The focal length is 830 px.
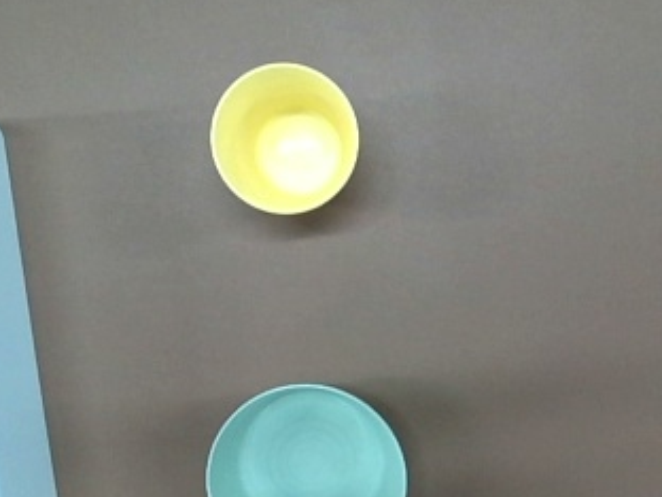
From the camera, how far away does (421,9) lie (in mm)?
516

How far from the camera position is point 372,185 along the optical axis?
0.521 meters

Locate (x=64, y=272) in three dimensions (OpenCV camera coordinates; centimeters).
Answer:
(-16.6, 1.7, 53.1)

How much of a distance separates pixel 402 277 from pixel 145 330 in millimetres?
166

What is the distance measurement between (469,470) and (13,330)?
0.295m

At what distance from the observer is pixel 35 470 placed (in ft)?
1.646

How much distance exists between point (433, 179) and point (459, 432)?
16.3 centimetres

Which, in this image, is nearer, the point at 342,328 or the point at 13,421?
the point at 13,421

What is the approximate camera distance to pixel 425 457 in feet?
1.722

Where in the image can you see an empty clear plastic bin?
(11,364)

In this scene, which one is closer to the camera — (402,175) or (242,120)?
(242,120)

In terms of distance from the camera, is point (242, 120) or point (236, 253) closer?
point (242, 120)

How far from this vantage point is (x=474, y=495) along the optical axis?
0.524 meters

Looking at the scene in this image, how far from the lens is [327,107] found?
483 mm

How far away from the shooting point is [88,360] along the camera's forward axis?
1.748 feet

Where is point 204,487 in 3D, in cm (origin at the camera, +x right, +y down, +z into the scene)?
(-8.3, 15.7, 53.3)

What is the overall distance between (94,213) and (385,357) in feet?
0.664

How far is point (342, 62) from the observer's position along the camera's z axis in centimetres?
52.0
